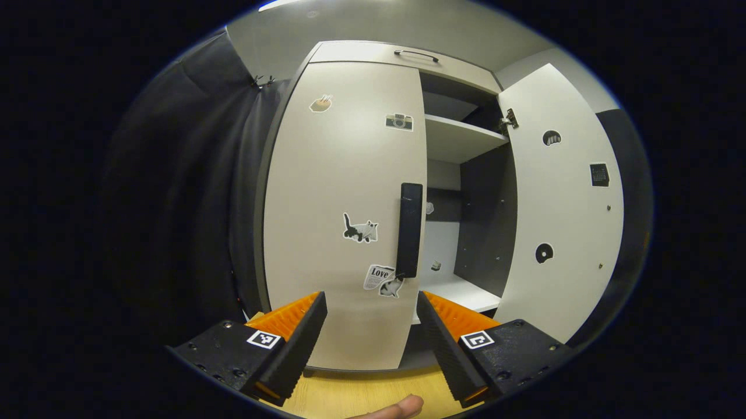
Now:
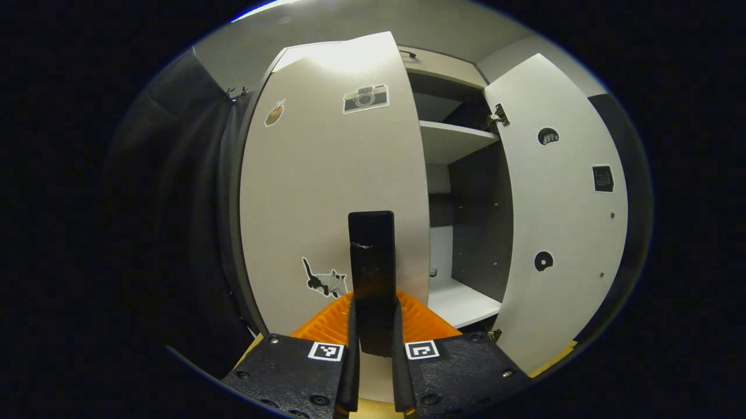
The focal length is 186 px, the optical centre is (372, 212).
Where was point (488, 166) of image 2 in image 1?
[497, 166]
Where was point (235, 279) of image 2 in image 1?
[239, 258]
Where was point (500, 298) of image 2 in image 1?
[500, 292]
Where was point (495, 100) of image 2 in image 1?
[507, 105]
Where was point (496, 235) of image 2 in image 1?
[500, 231]
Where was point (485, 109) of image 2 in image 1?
[498, 113]
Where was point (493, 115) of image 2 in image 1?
[504, 118]
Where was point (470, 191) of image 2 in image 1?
[478, 189]
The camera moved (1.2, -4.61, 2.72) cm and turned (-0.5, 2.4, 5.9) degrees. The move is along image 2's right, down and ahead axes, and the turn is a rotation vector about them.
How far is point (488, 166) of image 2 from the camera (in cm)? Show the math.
In image 1: (497, 166)
Lens distortion: too large to triangulate
Depth by eye ≈ 37.4 cm
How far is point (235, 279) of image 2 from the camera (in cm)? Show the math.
In image 1: (239, 258)
Lens distortion: too large to triangulate
Depth by eye ≈ 57.9 cm
